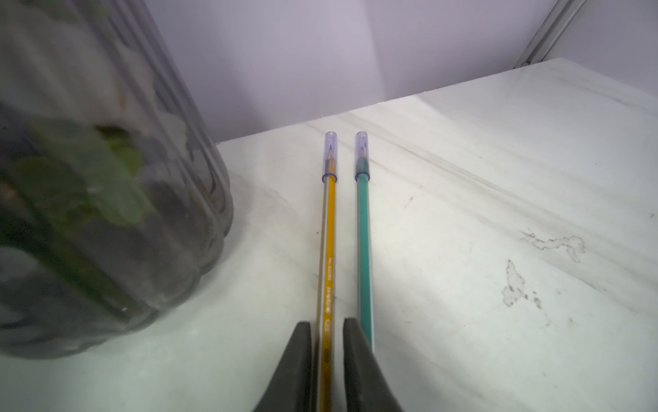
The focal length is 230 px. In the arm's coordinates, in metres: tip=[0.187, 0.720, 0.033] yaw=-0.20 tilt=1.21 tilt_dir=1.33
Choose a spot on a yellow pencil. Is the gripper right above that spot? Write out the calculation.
Yellow pencil: at (329, 241)
Spot straight below the gripper: (324, 338)
Error right in the picture ≈ 0.003 m
Error up in the picture ≈ 0.046 m
Picture right, in the arm's axes = (cos(yaw), sin(yaw)) = (cos(-0.20), sin(-0.20)) = (0.980, -0.199)
Picture up, in the arm's axes = (-sin(yaw), cos(yaw)) = (0.199, 0.980)
Move = error right × picture right + error up × picture up = 0.003 × (0.980, -0.199) + 0.046 × (0.199, 0.980) = (0.012, 0.044) m
Goal = tip + move = (0.187, 0.720) + (0.012, 0.044) = (0.199, 0.764) m
Distance to move = √(0.012² + 0.044²) = 0.046 m
Lined up (within 0.02 m)? 0.046 ≥ 0.02, so no
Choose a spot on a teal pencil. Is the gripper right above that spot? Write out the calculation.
Teal pencil: at (363, 241)
Spot straight below the gripper: (324, 338)
Error right in the picture ≈ 0.023 m
Error up in the picture ≈ 0.048 m
Picture right, in the arm's axes = (cos(yaw), sin(yaw)) = (cos(-0.20), sin(-0.20)) = (0.980, -0.199)
Picture up, in the arm's axes = (-sin(yaw), cos(yaw)) = (0.199, 0.980)
Move = error right × picture right + error up × picture up = 0.023 × (0.980, -0.199) + 0.048 × (0.199, 0.980) = (0.032, 0.042) m
Goal = tip + move = (0.187, 0.720) + (0.032, 0.042) = (0.219, 0.762) m
Distance to move = √(0.032² + 0.042²) = 0.053 m
Lined up (within 0.02 m)? 0.053 ≥ 0.02, so no
